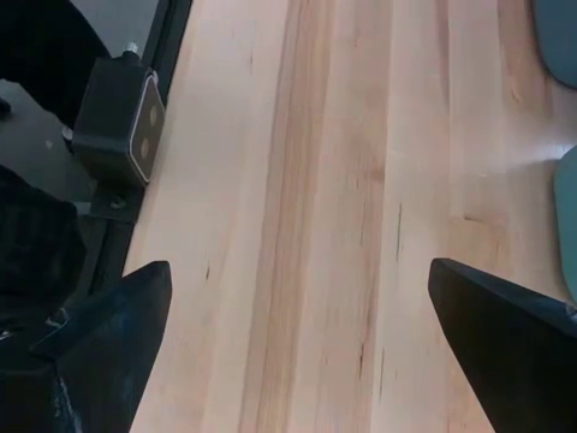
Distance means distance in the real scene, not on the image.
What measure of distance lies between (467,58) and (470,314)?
0.856 feet

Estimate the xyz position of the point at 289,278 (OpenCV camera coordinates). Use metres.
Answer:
(0.000, 0.034, 0.217)

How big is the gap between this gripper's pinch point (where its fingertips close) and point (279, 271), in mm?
109

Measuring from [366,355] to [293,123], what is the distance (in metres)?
0.14

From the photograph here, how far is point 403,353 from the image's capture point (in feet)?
0.72

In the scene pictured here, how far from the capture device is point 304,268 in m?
0.22

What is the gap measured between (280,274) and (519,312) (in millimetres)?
150

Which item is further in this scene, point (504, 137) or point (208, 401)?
point (504, 137)

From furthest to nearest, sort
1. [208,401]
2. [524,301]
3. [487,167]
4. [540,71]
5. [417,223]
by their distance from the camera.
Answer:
1. [540,71]
2. [487,167]
3. [417,223]
4. [208,401]
5. [524,301]

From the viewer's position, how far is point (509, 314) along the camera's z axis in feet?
0.26

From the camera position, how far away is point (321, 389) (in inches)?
8.09

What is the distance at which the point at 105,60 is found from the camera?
0.556 ft

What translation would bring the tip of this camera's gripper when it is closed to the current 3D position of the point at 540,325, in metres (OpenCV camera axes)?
(0.038, 0.001, -0.038)

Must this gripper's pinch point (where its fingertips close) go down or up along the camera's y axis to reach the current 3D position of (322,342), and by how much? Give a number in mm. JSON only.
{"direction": "down", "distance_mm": 50}

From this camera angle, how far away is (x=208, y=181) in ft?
0.73

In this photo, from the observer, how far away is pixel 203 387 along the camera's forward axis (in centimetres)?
19.3

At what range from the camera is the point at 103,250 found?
199mm

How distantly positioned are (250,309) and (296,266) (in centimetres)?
3.5

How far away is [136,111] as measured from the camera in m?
0.17

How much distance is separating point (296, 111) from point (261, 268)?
0.10 meters

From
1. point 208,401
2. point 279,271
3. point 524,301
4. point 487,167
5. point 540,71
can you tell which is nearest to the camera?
point 524,301

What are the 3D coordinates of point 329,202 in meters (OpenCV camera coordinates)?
(0.025, -0.008, 0.235)

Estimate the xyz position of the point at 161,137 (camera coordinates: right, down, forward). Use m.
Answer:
(-0.073, -0.045, 0.223)

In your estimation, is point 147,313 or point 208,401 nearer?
point 147,313

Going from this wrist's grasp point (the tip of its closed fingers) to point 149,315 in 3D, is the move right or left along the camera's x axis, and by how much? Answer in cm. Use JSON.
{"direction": "left", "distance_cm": 3.9}

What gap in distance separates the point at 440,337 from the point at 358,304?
53 mm

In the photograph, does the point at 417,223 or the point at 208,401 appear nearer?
the point at 208,401
